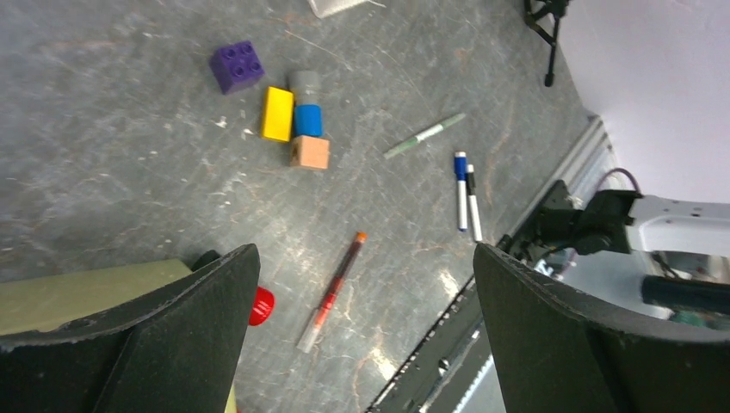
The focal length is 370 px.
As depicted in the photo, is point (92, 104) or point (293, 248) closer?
point (92, 104)

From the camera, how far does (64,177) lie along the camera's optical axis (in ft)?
0.934

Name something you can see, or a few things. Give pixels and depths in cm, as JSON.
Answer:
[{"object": "green pen", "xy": [424, 136], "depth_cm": 48.3}, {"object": "red pen", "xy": [334, 288], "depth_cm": 40.7}, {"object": "purple brick", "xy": [237, 67], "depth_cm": 32.1}]

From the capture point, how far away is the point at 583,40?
2.231 feet

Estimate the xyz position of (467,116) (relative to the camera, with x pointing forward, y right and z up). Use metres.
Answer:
(0.537, 0.139, 0.132)

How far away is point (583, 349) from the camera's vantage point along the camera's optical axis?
0.243ft

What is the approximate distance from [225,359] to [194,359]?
0.86 inches

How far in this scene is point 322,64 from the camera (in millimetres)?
409

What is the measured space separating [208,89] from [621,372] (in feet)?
1.207

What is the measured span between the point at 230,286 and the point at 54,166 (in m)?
0.264

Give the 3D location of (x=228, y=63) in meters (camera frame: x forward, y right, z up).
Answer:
(0.317, -0.122, 0.124)

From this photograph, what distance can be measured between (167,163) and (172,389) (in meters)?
0.288

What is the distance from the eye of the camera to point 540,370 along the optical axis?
0.305 ft

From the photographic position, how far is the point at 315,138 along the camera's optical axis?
0.374m

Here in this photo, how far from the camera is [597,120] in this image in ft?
2.462

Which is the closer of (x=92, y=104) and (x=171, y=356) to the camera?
(x=171, y=356)

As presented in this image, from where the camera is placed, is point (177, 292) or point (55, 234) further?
point (55, 234)

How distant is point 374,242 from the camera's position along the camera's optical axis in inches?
17.49
